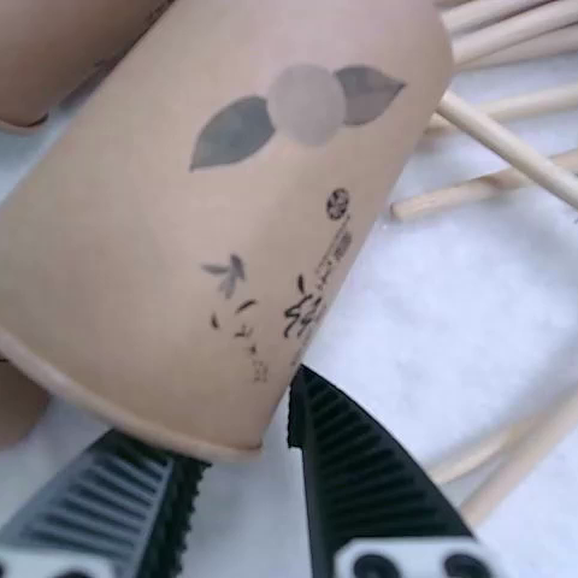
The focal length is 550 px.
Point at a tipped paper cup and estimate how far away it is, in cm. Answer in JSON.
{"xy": [189, 230], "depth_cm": 8.7}
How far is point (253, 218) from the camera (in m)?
0.09
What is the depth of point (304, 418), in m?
0.11
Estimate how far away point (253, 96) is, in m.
0.09
